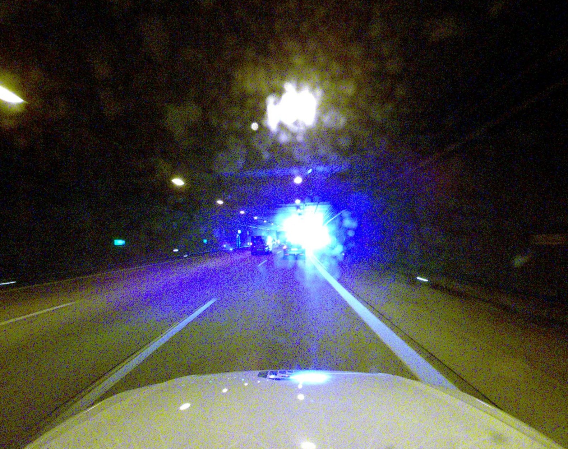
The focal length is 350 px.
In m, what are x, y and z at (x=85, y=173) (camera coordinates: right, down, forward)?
(-9.41, -2.35, 16.50)

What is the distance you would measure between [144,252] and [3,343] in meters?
21.0

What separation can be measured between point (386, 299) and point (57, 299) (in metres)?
8.67

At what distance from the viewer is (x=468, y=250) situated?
1029 centimetres

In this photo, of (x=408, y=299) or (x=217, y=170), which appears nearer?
(x=408, y=299)

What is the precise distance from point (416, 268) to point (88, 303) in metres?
12.1

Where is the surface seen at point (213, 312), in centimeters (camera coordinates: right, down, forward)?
(-149, 183, 725)

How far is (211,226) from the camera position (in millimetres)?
45024

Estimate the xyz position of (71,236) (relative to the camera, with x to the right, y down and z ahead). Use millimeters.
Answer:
(-10585, 597, 17267)

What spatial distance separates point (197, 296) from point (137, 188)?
675 inches

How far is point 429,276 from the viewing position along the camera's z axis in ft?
40.1

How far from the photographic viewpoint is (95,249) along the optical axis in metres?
19.3

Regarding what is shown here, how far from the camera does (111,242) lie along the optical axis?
21.0 metres

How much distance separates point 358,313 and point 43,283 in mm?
12088

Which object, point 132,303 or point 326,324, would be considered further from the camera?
point 132,303

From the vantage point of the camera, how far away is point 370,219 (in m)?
22.9

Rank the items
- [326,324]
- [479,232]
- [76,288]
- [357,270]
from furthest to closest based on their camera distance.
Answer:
[357,270], [76,288], [479,232], [326,324]

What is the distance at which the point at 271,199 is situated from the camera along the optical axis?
33.7m

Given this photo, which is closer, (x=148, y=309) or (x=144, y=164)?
(x=148, y=309)

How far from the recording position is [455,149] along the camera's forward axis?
35.6ft

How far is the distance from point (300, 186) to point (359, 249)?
7015 mm

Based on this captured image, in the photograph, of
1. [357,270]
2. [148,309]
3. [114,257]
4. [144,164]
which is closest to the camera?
[148,309]

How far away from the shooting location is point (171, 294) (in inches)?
387
